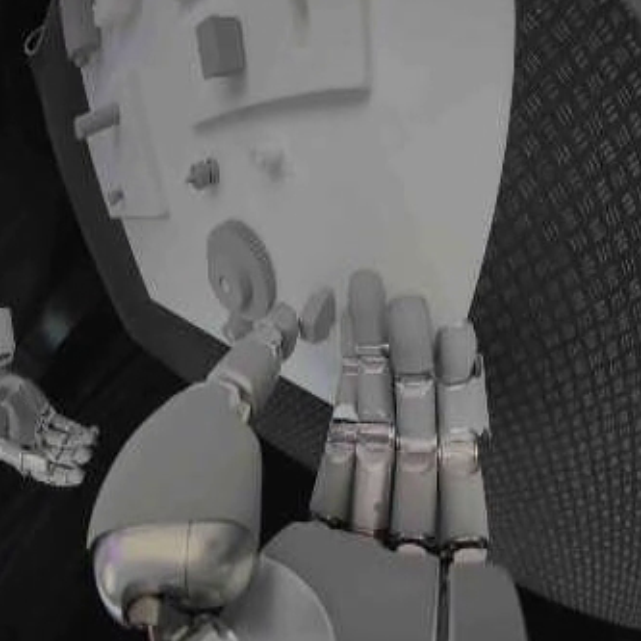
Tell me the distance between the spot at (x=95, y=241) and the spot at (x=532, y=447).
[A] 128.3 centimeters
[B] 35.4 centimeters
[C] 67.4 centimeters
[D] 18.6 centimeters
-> C
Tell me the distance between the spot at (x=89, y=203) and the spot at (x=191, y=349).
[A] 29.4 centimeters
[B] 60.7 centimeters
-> A
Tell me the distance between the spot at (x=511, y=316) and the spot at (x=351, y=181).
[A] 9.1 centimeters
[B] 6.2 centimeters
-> A
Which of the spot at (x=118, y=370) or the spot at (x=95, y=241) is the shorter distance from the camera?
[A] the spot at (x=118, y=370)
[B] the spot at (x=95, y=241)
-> B
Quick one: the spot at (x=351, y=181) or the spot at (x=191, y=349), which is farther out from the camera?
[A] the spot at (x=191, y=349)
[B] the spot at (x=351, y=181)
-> A
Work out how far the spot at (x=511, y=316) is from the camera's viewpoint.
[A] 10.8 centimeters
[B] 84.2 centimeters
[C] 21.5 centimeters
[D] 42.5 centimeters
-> A
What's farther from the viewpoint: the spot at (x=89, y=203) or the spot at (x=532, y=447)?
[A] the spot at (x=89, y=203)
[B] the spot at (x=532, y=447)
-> A
